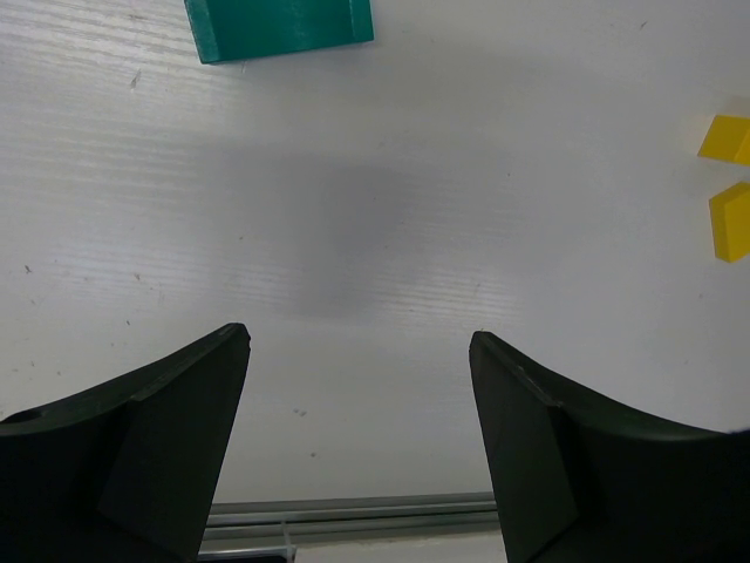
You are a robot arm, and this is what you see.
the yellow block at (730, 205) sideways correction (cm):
24 right
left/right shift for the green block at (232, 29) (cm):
5 left
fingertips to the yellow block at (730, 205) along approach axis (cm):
15
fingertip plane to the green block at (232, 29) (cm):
12
